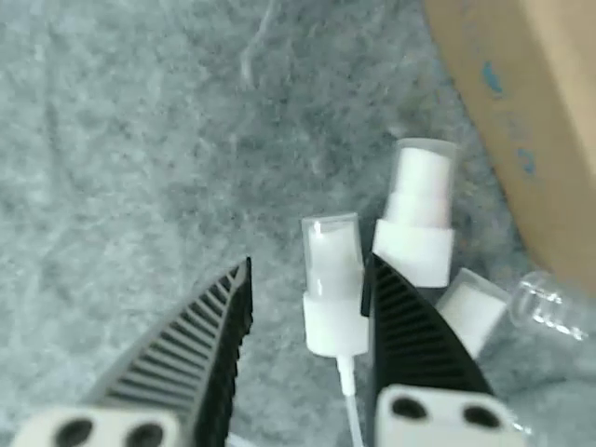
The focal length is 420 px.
point column 255, row 344 camera distance (mm):
152
direct distance point column 550, row 386–point column 21, row 116 (mm):
202
distance from camera to point column 395, row 241 (mm):
125
